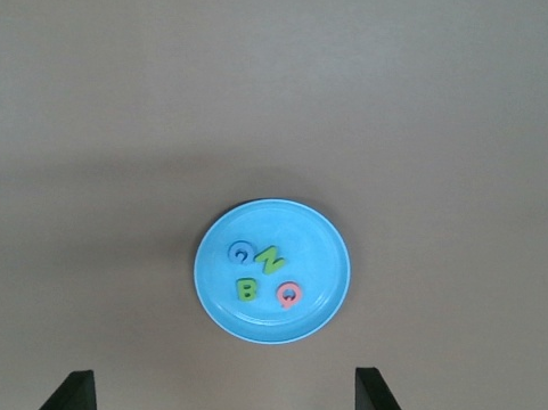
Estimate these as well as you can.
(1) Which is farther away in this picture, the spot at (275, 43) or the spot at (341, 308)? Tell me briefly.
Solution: The spot at (341, 308), it's more distant.
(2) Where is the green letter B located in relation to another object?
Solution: The green letter B is on the blue plate.
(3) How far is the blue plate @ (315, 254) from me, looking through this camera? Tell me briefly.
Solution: Somewhere near 0.575 metres.
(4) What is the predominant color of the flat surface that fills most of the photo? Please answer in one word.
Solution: Gray
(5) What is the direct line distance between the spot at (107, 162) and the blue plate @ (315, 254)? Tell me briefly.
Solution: Around 0.287 metres.
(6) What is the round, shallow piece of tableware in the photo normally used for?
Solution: Serving or holding food
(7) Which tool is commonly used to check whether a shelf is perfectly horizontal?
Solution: A spirit level
